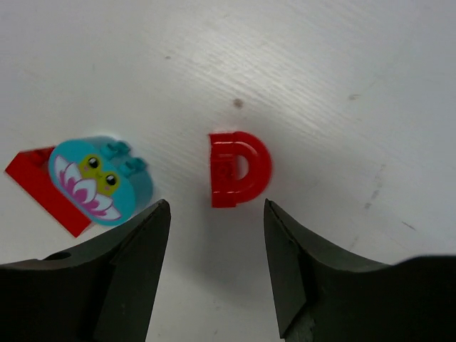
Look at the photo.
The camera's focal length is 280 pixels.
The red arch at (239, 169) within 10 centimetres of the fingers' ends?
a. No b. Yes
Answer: b
